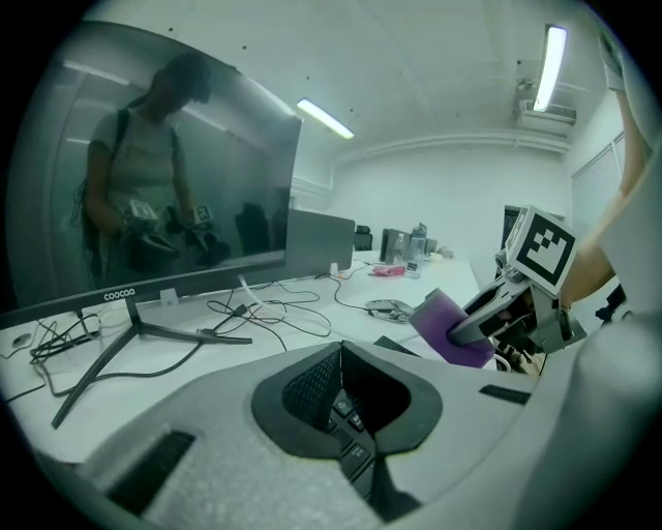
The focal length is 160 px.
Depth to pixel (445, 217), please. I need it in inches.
approx. 93.8 inches
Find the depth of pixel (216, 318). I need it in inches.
approx. 10.7 inches
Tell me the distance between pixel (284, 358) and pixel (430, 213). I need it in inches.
approx. 124.7 inches
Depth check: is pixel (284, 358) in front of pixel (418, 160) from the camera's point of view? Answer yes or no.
yes
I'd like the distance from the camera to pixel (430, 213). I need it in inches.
approx. 99.2 inches
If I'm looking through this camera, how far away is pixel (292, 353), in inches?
approx. 3.4 inches
